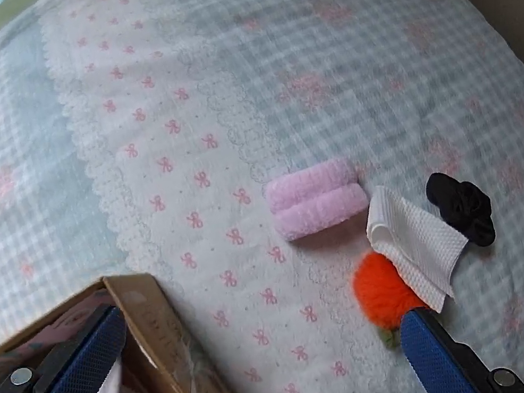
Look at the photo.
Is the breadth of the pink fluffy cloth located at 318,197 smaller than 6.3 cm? Yes
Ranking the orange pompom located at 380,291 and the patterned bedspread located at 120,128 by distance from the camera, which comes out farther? patterned bedspread
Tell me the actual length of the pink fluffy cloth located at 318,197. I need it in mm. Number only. 75
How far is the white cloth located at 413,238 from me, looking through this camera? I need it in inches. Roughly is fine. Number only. 10
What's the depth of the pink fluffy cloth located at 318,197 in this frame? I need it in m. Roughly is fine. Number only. 0.26
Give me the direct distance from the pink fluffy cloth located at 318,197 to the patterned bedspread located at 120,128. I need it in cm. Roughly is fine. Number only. 21
